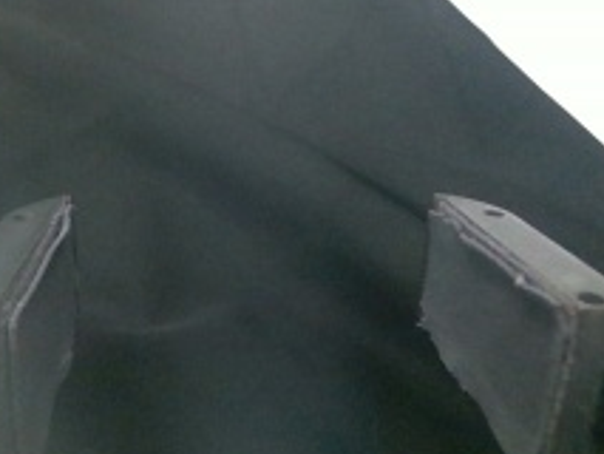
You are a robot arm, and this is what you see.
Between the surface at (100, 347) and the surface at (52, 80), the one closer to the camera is the surface at (100, 347).
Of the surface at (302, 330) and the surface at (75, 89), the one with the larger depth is the surface at (75, 89).
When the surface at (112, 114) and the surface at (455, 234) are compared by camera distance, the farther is the surface at (112, 114).
